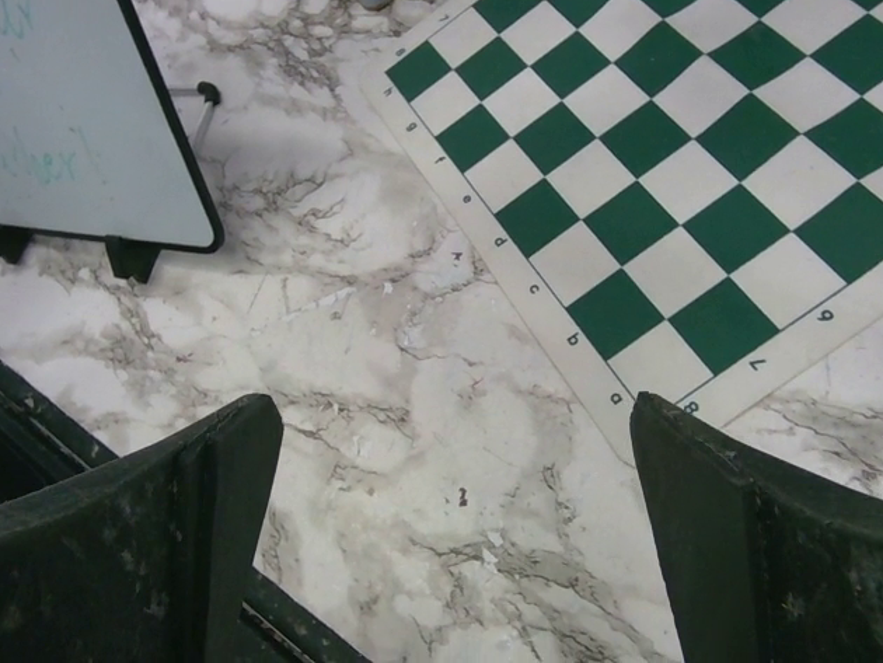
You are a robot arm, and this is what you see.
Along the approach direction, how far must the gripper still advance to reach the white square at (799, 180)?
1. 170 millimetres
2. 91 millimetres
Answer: 1. 170 millimetres
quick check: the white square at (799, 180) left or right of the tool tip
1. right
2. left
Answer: 1. right
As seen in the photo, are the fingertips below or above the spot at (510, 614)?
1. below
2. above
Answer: 2. above
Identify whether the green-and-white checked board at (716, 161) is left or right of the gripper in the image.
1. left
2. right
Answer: 2. right
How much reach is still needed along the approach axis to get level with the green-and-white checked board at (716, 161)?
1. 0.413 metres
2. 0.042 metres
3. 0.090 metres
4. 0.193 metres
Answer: 4. 0.193 metres
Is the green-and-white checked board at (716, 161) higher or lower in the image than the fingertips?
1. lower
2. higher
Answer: 2. higher
